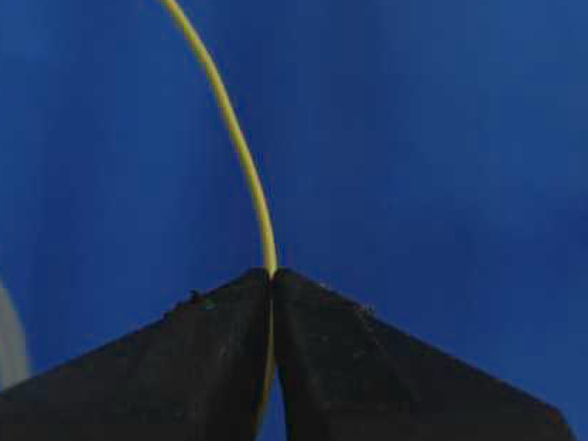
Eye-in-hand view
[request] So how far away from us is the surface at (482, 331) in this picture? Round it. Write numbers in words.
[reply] thirteen inches
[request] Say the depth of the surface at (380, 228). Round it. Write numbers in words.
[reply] twelve inches
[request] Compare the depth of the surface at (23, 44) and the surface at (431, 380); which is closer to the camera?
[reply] the surface at (431, 380)
